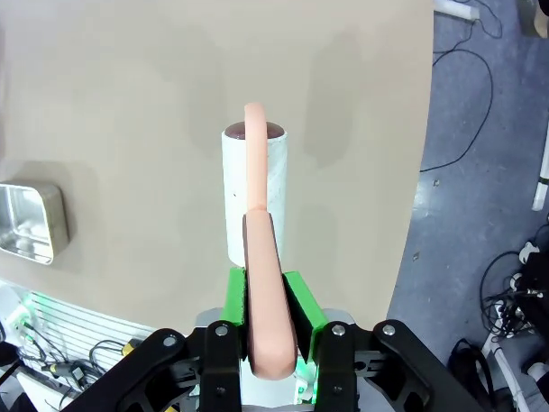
For the point at column 459, row 225 and the point at column 250, row 281, whose distance to the camera is larger? point at column 459, row 225
If I'm looking through this camera, how far away is the point at column 196, row 262? In centimeters, please. 44
In the actual world, the point at column 412, row 233 is how far from the point at column 196, row 262? In centimeters, please. 100
